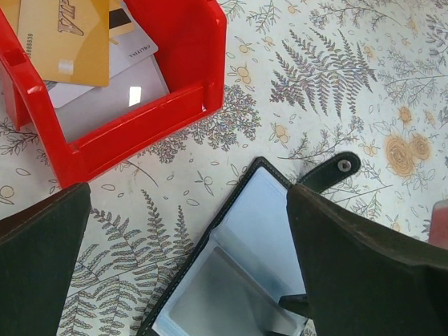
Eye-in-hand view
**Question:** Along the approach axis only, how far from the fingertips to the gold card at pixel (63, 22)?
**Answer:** 11.8 centimeters

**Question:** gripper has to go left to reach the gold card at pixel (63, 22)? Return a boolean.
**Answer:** true

